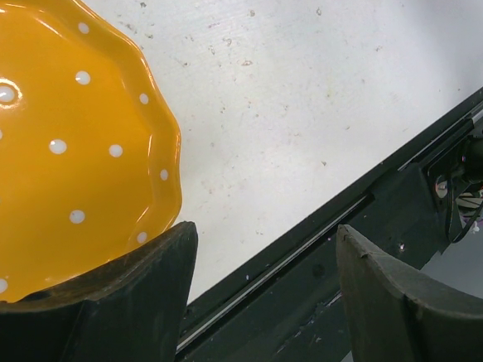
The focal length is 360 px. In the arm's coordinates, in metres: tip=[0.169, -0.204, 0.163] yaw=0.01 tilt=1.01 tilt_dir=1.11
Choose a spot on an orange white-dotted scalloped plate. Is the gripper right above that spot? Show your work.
Orange white-dotted scalloped plate: at (54, 131)
Spot straight below the gripper: (156, 205)
Error right in the image ≈ -0.070 m
Error up in the image ≈ 0.047 m
Image right, in the arm's axes = (cos(yaw), sin(yaw)) = (cos(0.01), sin(0.01)) = (1.000, 0.010)
Image up, in the arm's axes = (-sin(yaw), cos(yaw)) = (-0.010, 1.000)
Move = error right × image right + error up × image up = -0.070 × (1.000, 0.010) + 0.047 × (-0.010, 1.000) = (-0.070, 0.046) m
Target = tip + move = (0.169, -0.204) + (-0.070, 0.046) = (0.099, -0.158) m
Distance to move = √((-0.070)² + 0.046²) = 0.084 m
Lined up (within 0.02 m)? 0.084 ≥ 0.02, so no
